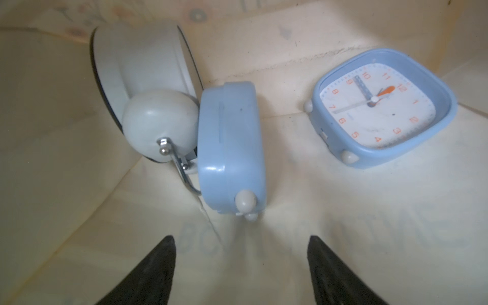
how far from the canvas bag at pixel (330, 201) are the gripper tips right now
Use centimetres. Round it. Estimated at 10cm.
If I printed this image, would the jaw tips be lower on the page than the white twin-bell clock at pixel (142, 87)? Yes.
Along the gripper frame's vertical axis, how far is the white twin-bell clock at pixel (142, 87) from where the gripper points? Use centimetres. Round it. You'd move 7cm up.
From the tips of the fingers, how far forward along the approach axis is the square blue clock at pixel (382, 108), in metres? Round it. Close to 0.09m.
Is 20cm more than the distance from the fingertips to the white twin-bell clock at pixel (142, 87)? yes
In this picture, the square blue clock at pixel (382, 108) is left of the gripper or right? Right, judging by the image.
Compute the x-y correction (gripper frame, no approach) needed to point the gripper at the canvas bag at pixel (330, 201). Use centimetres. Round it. Go 8cm right and 2cm down.
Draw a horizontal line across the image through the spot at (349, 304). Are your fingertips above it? Yes.
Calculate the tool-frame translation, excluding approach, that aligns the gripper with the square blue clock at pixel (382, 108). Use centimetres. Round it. Shift 12cm right and 5cm up.
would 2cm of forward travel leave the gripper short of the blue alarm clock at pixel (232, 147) yes
